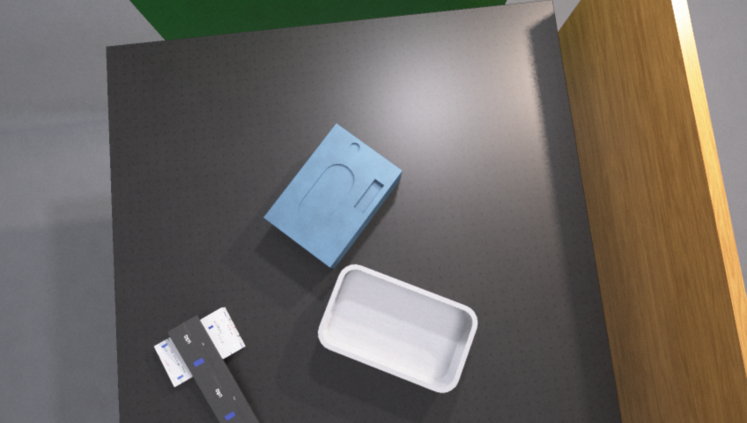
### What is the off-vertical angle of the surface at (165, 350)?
~90°.

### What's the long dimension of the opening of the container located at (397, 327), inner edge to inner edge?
~21.9cm.

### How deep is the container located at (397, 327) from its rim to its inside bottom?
~7.0cm.

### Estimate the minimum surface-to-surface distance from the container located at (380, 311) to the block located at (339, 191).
~1.8cm.

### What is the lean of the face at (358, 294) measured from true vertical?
~90°.

